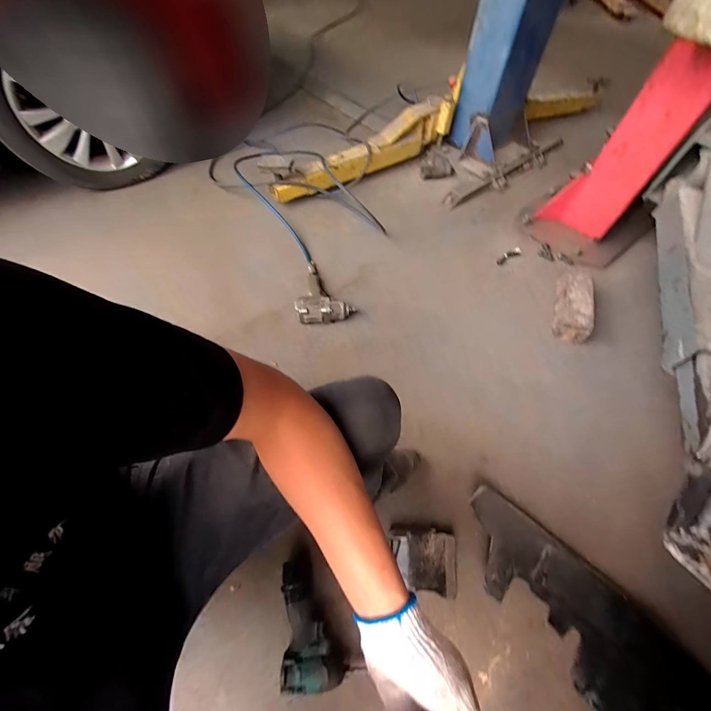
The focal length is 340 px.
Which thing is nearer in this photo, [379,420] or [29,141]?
[379,420]

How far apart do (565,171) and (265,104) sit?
164.7cm

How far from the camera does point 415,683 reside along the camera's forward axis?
0.279 meters

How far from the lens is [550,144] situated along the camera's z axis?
5.505ft

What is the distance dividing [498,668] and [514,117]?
185.3 centimetres

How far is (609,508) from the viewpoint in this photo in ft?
2.615

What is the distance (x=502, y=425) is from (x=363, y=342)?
1.474 feet

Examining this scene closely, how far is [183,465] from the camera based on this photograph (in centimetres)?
40.3

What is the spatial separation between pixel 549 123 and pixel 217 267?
6.040 ft

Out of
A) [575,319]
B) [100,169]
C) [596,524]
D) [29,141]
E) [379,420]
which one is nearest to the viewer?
[379,420]

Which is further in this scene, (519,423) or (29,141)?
(29,141)

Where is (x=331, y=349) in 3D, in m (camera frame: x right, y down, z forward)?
(-0.071, -0.019, 1.020)

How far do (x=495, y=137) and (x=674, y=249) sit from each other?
3.108 ft

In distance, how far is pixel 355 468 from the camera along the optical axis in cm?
34.5

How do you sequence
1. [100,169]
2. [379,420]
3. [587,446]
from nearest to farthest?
[379,420] < [587,446] < [100,169]

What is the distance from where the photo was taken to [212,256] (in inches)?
55.83

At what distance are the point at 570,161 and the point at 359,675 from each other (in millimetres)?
2127

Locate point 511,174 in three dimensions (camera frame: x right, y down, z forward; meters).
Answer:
(0.686, -0.799, 1.495)

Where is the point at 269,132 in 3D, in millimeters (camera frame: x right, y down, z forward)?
(-413, -1072, 1631)

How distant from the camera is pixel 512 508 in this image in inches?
30.58

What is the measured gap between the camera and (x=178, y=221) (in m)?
1.445

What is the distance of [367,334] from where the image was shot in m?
1.048
